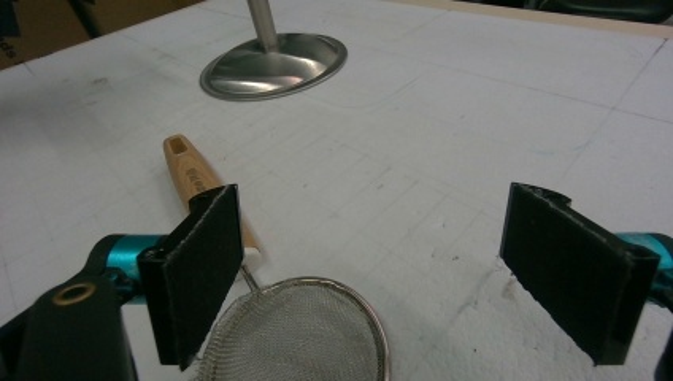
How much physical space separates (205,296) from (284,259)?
9.7 cm

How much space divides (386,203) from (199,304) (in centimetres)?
13.1

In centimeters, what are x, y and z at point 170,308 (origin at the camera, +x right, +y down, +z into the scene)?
(-3.0, 2.2, 6.3)

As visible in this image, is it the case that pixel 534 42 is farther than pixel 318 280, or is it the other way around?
pixel 534 42

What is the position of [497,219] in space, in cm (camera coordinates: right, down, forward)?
(8.0, 1.5, 17.1)

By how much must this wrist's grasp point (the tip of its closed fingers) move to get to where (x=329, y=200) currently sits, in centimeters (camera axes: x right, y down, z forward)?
(-1.3, 0.0, 8.4)

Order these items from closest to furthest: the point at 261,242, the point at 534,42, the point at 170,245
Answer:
1. the point at 170,245
2. the point at 261,242
3. the point at 534,42

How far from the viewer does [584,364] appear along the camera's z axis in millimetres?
121

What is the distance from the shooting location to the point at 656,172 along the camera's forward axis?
0.588 feet

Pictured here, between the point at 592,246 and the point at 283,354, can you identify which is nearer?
the point at 592,246

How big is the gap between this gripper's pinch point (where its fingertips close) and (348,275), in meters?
0.057

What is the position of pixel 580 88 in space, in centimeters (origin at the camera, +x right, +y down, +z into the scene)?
(17.5, -7.3, 24.6)

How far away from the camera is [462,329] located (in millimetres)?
135

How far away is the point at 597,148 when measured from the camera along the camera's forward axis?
0.198m

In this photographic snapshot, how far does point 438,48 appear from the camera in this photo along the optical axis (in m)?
0.324

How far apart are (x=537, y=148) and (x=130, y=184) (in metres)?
0.261

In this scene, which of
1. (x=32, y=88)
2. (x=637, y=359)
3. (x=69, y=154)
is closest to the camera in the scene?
(x=637, y=359)

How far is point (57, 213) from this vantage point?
0.220 meters

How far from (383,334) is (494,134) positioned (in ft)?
0.495

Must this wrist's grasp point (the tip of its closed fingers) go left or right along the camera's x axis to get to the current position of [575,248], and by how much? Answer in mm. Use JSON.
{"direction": "right", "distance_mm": 42}

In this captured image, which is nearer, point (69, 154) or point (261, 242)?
point (261, 242)

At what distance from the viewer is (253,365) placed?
0.135 m

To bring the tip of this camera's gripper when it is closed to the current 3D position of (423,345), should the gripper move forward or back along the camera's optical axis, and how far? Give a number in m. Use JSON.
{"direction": "forward", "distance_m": 0.020}

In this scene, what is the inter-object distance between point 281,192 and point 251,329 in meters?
0.083

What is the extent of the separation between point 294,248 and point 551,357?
0.379 ft

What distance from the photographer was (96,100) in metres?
0.341

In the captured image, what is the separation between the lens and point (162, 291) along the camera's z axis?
6.2cm
